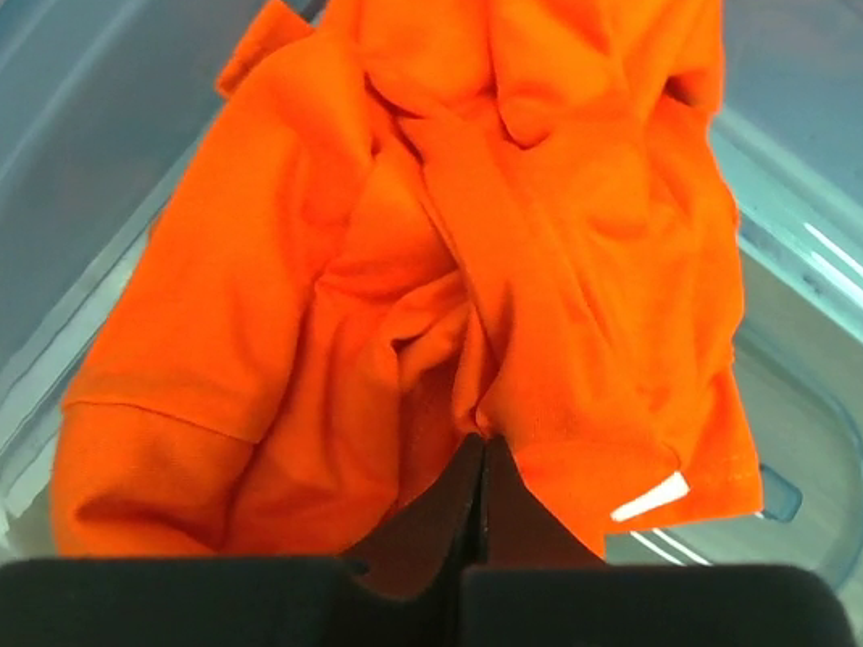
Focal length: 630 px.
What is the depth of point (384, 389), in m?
0.139
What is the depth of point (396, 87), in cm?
14.6
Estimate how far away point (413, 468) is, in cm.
14.8
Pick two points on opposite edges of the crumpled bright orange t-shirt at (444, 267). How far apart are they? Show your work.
Physical size ~ 14.8 cm
Endpoints: (137, 267), (739, 267)
Size in pixels = 739 - 137 = 602 px
